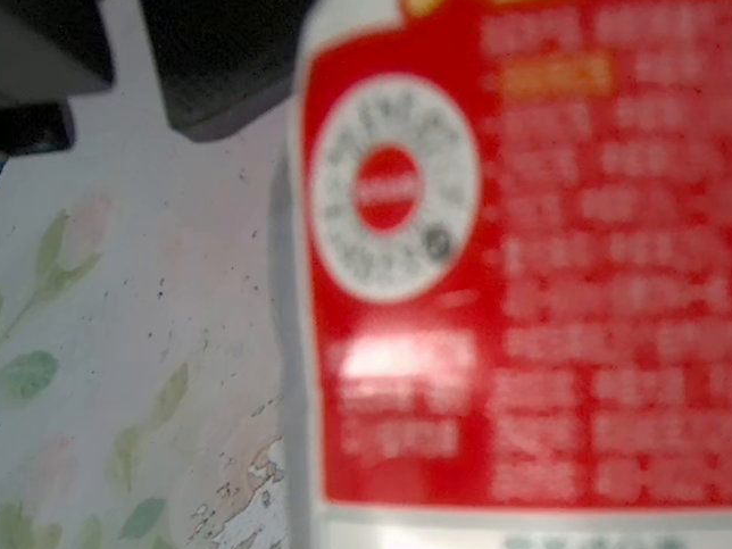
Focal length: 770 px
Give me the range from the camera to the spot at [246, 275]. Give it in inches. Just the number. 16.0
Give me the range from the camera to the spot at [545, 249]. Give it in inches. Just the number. 1.9
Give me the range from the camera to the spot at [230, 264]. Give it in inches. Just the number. 16.4
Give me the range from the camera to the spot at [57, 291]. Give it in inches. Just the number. 19.9
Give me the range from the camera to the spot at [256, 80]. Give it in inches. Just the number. 4.8
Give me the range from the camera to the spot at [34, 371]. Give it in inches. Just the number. 19.3
